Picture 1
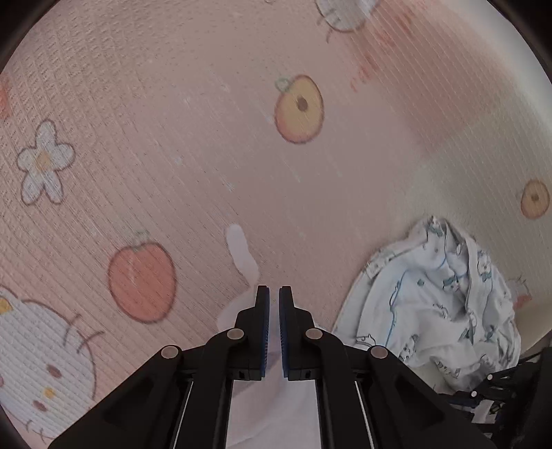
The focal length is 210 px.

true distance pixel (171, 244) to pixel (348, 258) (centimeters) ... 13.8
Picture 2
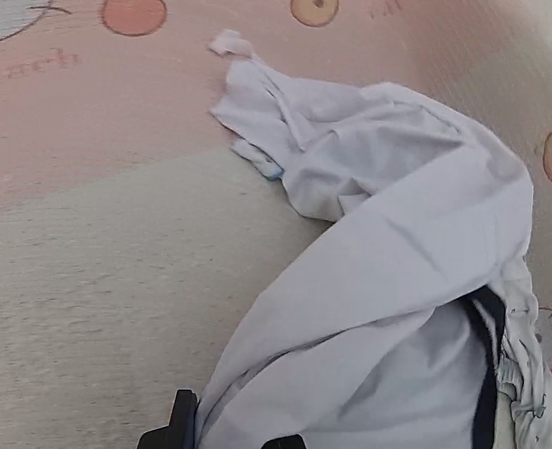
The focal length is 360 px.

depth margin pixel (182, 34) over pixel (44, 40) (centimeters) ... 6.9
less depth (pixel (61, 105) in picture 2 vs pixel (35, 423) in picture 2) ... pixel (35, 423) in picture 2
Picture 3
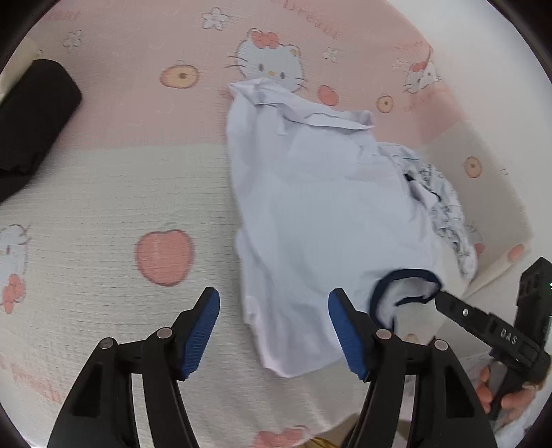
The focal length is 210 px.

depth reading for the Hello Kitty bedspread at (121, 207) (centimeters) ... 19.8
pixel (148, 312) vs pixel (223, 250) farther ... pixel (223, 250)
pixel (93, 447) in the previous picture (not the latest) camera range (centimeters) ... 12.5
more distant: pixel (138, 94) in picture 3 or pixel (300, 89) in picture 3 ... pixel (300, 89) in picture 3
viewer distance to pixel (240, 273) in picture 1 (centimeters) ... 14.7
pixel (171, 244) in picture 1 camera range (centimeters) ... 12.8
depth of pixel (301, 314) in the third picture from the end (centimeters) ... 8.8
